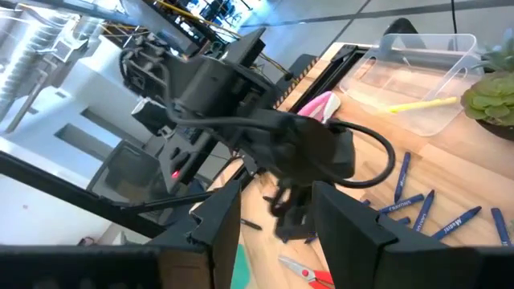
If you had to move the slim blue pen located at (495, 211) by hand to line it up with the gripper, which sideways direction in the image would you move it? Left
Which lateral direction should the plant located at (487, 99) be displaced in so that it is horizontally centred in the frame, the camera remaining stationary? Left
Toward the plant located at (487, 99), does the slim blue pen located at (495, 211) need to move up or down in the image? Up
